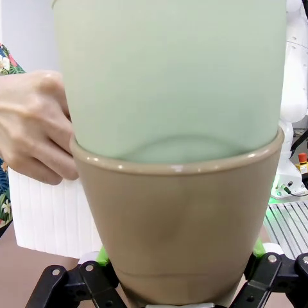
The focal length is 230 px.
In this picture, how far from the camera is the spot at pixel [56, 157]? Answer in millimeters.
181
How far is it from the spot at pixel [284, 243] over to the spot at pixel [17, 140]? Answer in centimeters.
69.3
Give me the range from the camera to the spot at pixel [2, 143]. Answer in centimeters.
17.4
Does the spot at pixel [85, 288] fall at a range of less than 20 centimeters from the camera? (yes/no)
Yes.
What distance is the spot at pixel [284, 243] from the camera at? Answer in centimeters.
57.1
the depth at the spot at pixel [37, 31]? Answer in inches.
72.7
